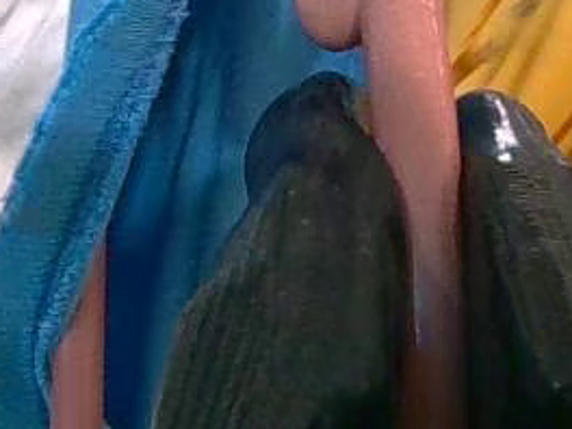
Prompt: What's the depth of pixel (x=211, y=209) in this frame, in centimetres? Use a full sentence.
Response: Pixel (x=211, y=209) has a depth from the camera of 12.4 centimetres.

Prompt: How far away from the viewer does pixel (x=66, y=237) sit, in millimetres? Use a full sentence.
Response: Pixel (x=66, y=237) has a depth from the camera of 115 millimetres.

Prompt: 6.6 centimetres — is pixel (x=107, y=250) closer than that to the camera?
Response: no

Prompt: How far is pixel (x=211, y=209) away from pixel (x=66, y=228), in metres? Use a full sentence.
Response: The actual distance between pixel (x=211, y=209) and pixel (x=66, y=228) is close to 0.020 metres.

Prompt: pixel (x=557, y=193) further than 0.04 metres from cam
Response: yes

